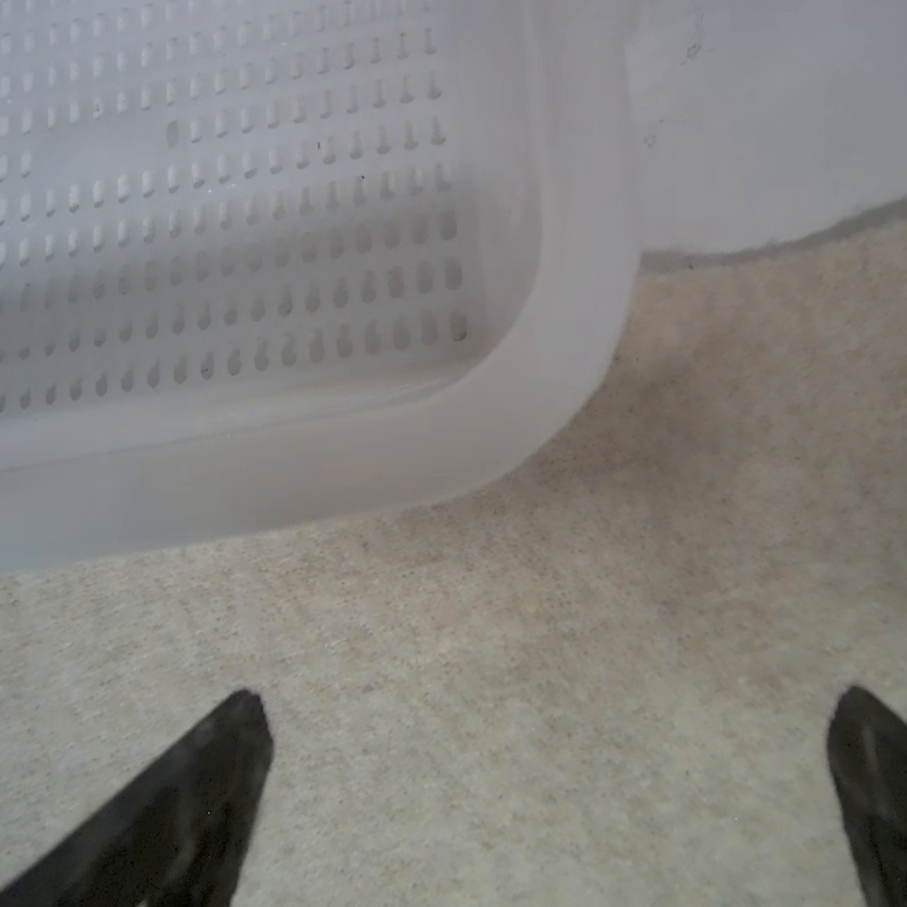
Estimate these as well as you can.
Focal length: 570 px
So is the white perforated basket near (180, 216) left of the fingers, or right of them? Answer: left
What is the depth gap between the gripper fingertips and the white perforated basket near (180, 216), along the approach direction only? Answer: 14.5 centimeters
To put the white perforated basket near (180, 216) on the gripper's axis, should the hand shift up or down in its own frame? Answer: up
